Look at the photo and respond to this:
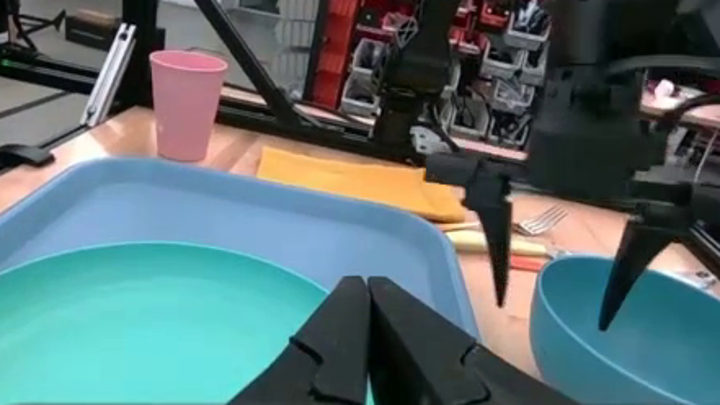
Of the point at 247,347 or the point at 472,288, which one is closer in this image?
the point at 247,347

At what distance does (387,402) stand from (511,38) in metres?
2.304

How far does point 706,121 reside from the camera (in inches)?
88.10

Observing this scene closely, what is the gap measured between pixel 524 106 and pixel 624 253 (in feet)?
6.793

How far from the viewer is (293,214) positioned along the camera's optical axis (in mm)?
510

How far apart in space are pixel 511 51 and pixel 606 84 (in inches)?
80.58

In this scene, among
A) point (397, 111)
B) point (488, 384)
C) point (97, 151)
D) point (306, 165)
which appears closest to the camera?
point (488, 384)

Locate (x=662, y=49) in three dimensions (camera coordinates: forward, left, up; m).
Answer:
(0.272, -0.146, 0.074)

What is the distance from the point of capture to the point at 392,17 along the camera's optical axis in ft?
8.168

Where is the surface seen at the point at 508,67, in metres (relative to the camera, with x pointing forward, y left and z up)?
(2.237, -0.600, 0.550)

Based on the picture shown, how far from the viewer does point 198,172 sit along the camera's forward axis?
1.646 ft

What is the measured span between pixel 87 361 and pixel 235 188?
25.0 centimetres

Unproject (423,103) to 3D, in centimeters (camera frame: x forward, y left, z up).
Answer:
(71.5, -8.2, 13.0)

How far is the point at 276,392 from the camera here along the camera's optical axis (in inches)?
2.36

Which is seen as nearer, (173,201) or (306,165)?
(173,201)

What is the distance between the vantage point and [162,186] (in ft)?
1.647

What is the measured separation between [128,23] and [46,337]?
51.0 centimetres

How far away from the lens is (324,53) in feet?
8.711

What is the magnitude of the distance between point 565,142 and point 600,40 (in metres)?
0.060

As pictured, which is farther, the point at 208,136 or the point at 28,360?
the point at 208,136

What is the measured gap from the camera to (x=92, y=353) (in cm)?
28.7

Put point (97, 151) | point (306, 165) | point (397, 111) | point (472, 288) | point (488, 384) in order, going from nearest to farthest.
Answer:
point (488, 384) → point (472, 288) → point (97, 151) → point (306, 165) → point (397, 111)

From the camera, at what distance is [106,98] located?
64.5cm
